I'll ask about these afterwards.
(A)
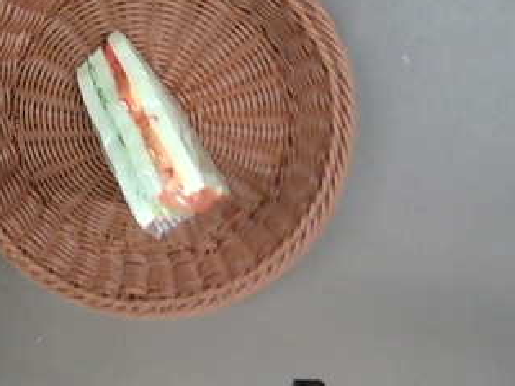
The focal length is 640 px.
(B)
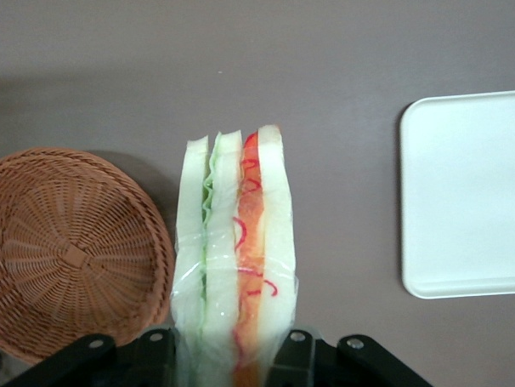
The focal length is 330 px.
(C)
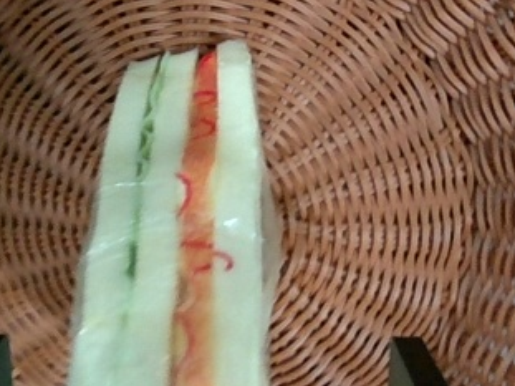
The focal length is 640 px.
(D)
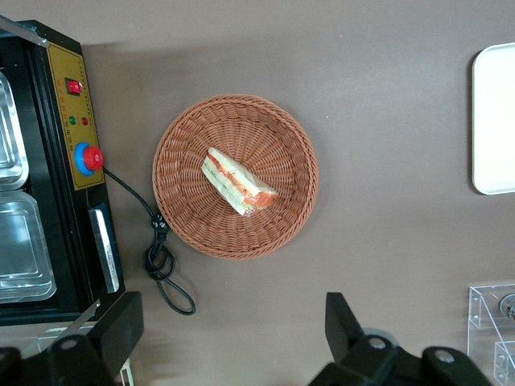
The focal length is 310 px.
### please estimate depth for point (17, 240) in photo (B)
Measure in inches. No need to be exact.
About 18 inches

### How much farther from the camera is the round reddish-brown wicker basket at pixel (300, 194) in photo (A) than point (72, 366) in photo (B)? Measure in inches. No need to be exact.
15 inches

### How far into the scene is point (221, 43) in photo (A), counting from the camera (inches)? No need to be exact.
About 19 inches

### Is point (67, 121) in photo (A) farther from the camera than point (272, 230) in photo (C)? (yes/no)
Yes

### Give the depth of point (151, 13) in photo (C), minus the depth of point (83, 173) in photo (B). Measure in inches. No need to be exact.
-7 inches

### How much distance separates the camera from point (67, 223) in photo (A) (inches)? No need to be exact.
About 20 inches

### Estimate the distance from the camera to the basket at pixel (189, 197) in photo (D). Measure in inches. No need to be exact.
About 24 inches

